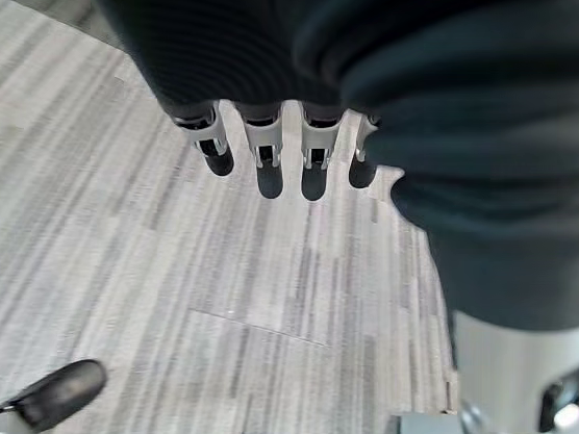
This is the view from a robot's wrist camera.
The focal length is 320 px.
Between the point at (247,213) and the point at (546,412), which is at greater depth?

The point at (247,213).

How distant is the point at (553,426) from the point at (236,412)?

0.540 m.

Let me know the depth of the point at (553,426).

0.058 m.

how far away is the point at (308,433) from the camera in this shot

0.532 m.

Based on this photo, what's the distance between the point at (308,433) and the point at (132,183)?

0.541 m.

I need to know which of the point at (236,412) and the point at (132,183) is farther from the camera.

The point at (132,183).

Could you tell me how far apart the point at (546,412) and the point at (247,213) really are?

0.640 m.

